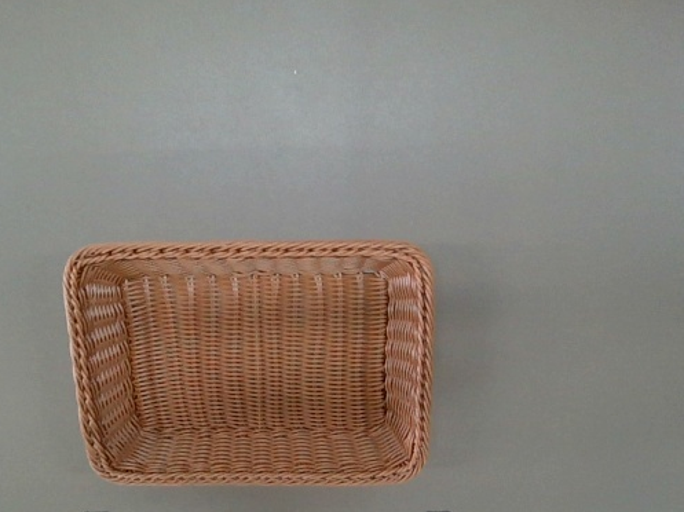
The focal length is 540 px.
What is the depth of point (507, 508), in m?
0.596
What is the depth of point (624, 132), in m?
0.508
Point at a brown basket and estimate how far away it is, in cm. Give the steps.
Position in the image: (236, 364)
Endpoints: (73, 363), (430, 363)
Span in the image = 430 - 73 = 357 px
Physical span ≈ 33.7 cm
Distance from the camera = focal length * physical span / span in the image = 540 * 33.7 / 357 = 51.0 cm
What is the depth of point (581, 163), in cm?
51.5
